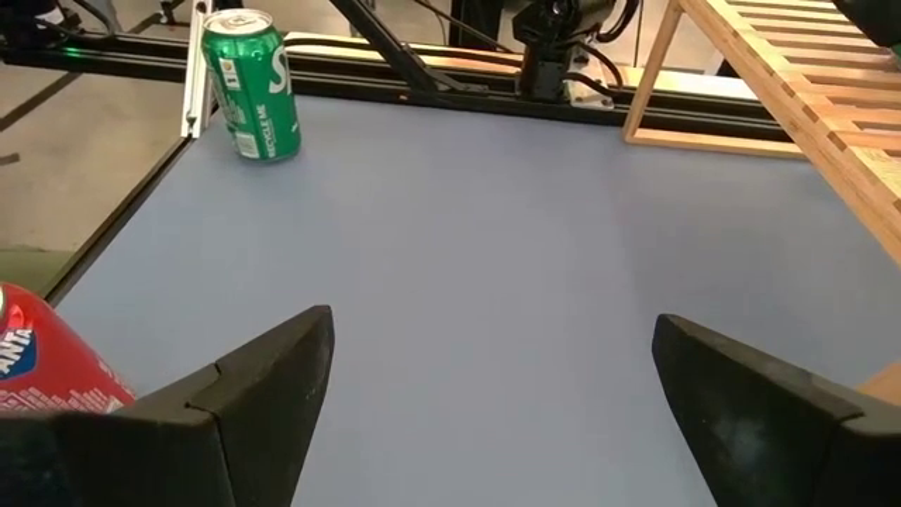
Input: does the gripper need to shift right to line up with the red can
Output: No.
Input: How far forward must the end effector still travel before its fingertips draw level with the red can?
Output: 6.4 cm.
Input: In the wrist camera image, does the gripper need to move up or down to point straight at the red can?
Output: Down.
